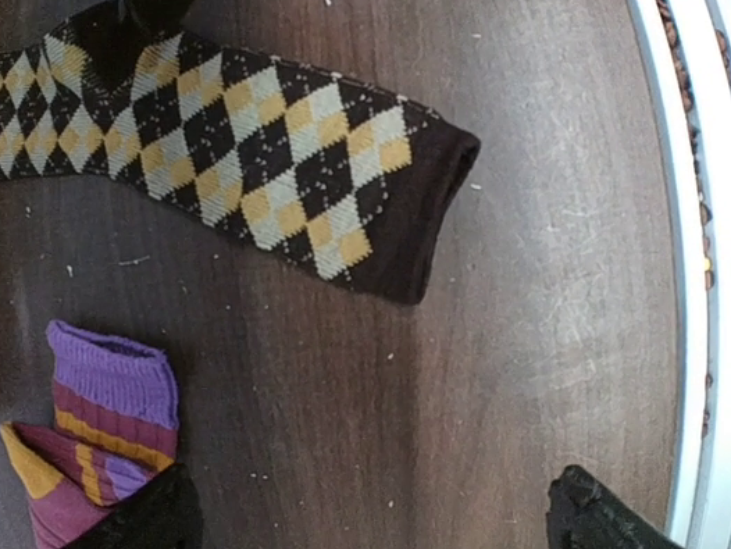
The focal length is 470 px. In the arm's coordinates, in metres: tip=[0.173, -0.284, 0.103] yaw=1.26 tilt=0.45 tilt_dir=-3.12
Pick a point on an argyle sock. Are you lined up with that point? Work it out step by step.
Argyle sock: at (327, 171)
Where the gripper would land: (409, 384)
Gap right in the image ≈ -0.033 m
Gap up in the image ≈ 0.085 m
Image right, in the arm's axes = (cos(yaw), sin(yaw)) = (cos(1.26), sin(1.26)) = (0.306, 0.952)
Image up, in the arm's axes = (-sin(yaw), cos(yaw)) = (-0.952, 0.306)
Move = gap right · image right + gap up · image up = -0.033 · (0.306, 0.952) + 0.085 · (-0.952, 0.306) = (-0.091, -0.005) m
New position = tip + move = (0.173, -0.284) + (-0.091, -0.005) = (0.082, -0.289) m
Length of the move = √((-0.091)² + (-0.005)²) = 0.091 m
Lined up (within 0.02 m)? 0.091 ≥ 0.02, so no
